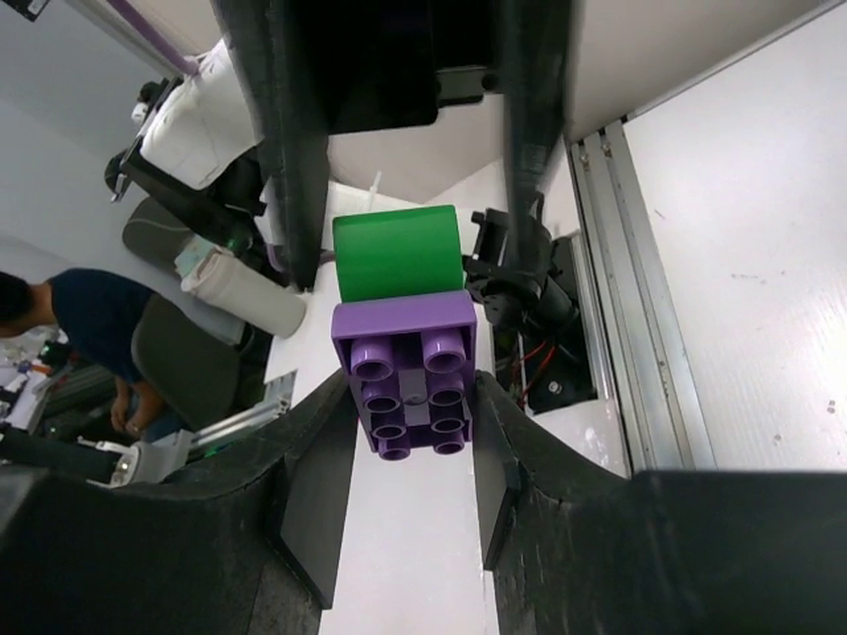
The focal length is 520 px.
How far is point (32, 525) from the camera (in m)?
0.03
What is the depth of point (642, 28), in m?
0.58
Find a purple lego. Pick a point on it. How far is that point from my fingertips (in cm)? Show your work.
Where the fingertips would meet: pixel (414, 380), depth ≈ 14.9 cm
Purple lego: pixel (404, 349), depth ≈ 12.4 cm
Ahead = object depth − fingertip depth = 12.4 − 14.9 = -2.5 cm
Right of the fingertips ≈ -0.1 cm
Down from the fingertips ≈ -1.1 cm
Total distance = √(ahead² + right² + down²) = √((-2.5)² + (-0.1)² + (-1.1)²) = 2.7 cm
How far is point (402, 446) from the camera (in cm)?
15.1
